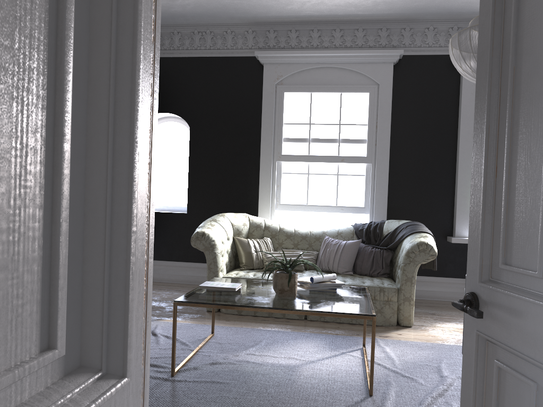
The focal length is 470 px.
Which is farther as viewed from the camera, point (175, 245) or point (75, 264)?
point (175, 245)

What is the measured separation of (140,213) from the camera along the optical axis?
2.34 feet

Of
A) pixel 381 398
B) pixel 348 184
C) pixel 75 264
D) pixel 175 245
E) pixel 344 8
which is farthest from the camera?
pixel 175 245

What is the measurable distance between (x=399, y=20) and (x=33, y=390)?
22.9 feet

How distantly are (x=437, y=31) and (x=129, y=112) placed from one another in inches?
269

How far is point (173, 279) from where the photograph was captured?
7.22m

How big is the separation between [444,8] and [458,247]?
3.21 metres

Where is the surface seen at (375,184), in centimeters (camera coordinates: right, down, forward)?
(147, -41, 664)

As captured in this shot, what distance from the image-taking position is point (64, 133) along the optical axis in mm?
567

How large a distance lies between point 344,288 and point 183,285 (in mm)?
3501

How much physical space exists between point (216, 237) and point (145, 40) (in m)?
4.88

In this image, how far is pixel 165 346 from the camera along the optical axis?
4116 mm

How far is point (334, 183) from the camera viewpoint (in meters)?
6.83

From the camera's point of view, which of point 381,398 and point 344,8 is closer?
point 381,398

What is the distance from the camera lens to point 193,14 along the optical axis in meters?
6.62

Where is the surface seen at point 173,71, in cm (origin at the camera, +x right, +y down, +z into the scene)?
(-150, -216, 719)

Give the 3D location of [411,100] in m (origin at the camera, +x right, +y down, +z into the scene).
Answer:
(1.99, -1.60, 6.68)

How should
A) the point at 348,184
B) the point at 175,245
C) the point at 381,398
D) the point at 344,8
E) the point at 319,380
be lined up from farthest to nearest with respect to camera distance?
the point at 175,245 > the point at 348,184 > the point at 344,8 > the point at 319,380 > the point at 381,398

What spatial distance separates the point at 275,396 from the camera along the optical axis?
10.3 ft

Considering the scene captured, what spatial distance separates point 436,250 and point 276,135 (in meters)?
2.92

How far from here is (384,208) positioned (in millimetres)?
6626

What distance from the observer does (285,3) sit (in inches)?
242
